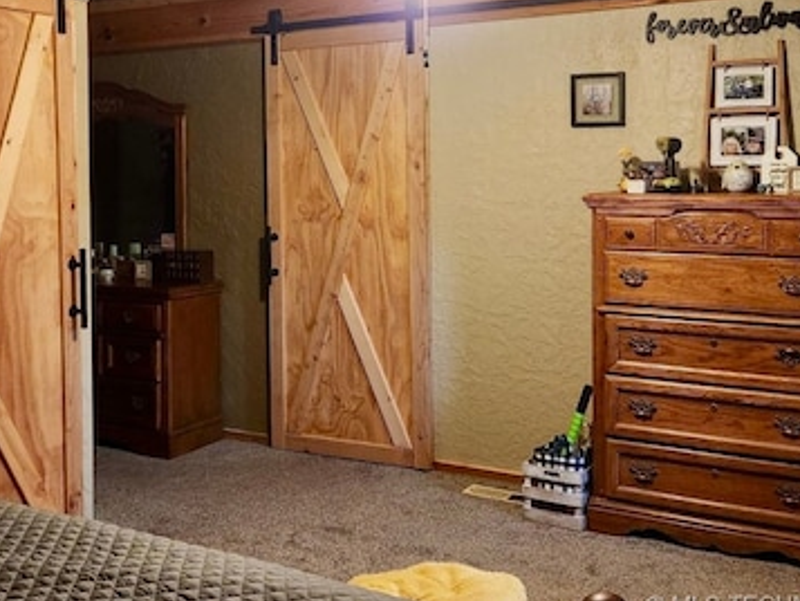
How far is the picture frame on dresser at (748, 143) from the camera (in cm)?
446.1
